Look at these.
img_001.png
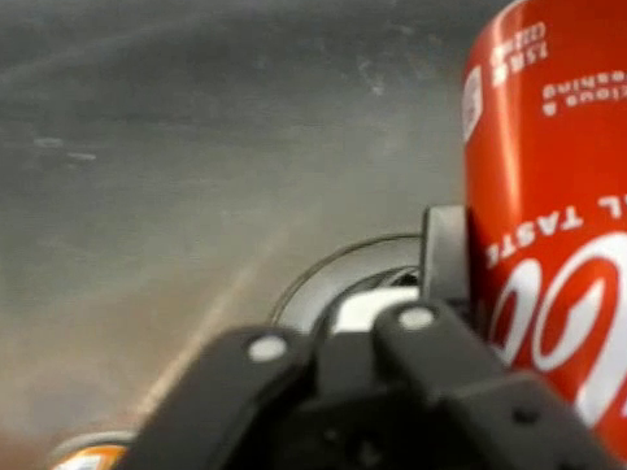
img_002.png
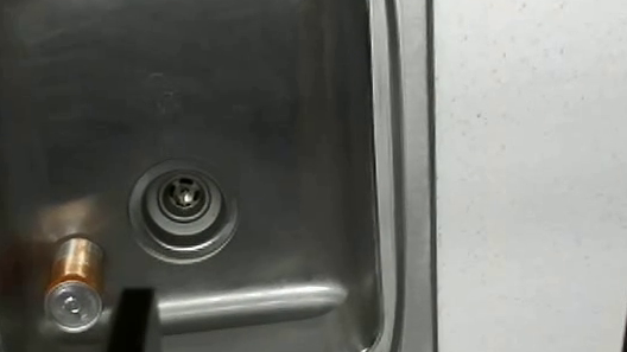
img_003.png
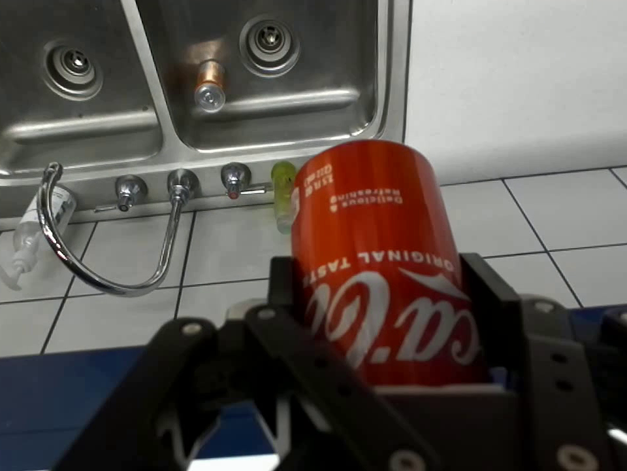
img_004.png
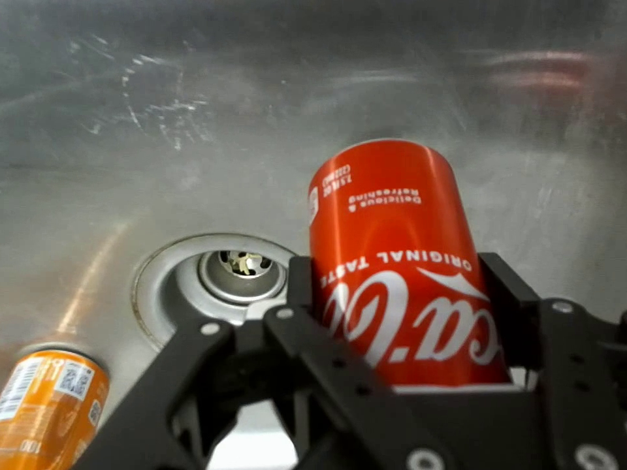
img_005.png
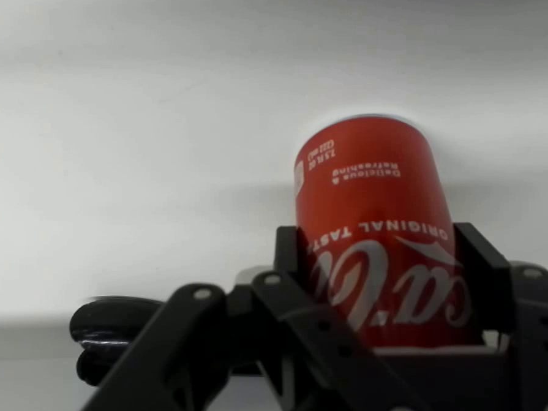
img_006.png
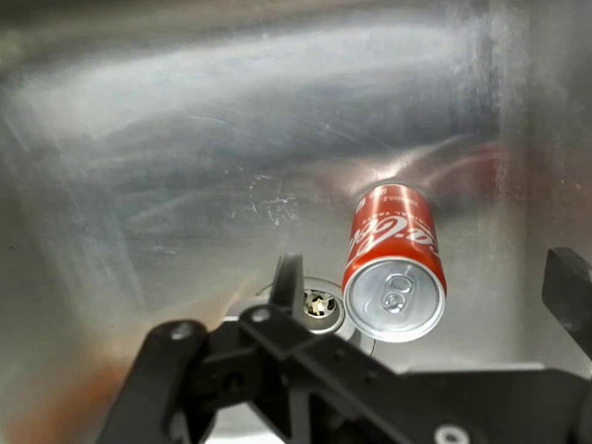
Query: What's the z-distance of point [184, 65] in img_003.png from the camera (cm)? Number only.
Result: 86.7
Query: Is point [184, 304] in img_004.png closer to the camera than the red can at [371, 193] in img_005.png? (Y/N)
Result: N
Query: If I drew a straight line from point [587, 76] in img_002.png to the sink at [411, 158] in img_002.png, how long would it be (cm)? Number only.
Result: 15.7
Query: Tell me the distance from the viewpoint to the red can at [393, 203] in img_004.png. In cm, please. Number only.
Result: 15.2
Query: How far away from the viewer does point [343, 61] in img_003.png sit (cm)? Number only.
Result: 87.8
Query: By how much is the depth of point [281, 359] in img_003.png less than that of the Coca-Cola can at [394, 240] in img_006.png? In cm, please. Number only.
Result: 14.0
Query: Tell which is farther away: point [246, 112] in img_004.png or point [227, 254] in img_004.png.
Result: point [227, 254] in img_004.png
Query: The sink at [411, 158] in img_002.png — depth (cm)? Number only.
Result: 75.8
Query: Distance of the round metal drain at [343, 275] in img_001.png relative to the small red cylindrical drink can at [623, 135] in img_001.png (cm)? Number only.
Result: 15.8
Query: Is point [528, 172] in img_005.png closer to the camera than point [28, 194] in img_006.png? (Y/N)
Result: Y
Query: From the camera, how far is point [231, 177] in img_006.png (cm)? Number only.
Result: 32.7
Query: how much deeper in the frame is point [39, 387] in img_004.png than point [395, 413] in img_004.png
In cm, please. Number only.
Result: 17.1
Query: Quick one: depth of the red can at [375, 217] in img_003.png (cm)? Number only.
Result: 15.0
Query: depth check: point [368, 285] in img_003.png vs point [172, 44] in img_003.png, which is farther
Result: point [172, 44] in img_003.png
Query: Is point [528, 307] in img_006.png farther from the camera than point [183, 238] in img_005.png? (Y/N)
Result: Y
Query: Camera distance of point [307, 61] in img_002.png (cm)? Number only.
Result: 83.4
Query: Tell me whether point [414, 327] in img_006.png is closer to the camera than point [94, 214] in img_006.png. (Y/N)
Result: Y
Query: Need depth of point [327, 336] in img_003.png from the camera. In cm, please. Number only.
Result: 13.3
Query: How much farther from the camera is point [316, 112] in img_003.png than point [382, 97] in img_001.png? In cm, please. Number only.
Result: 65.2
